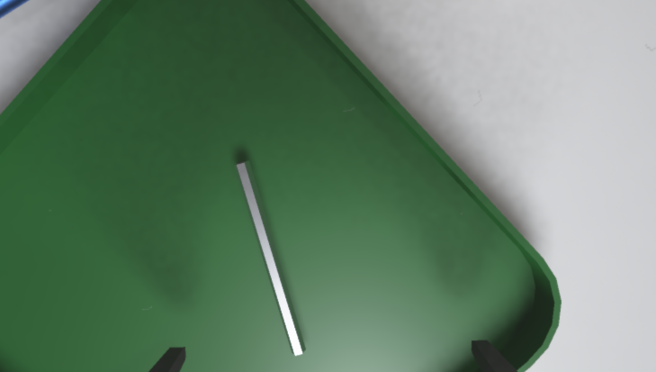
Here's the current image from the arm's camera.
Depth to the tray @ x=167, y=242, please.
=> 0.177 metres
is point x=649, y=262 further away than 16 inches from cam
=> No
